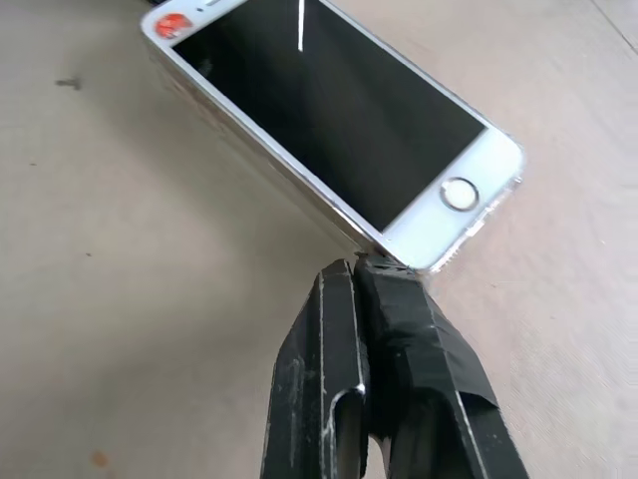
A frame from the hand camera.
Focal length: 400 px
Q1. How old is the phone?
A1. The photo can't show how old the phone is.

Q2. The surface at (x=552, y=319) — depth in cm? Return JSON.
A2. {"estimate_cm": 11.4}

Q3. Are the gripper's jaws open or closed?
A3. Closed, or nearly so

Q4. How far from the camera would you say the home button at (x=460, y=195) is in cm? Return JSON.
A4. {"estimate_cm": 10.5}

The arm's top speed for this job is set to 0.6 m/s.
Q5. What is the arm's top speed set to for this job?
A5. 0.6 m/s

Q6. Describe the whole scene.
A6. A white smartphone with a dark screen lies face up on a pale, slightly marked surface, with a round button at one end and an orange-red mark near the other. The black jaws of a gripper reach in from the bottom of the view, with their tips beside the phone's near corner.

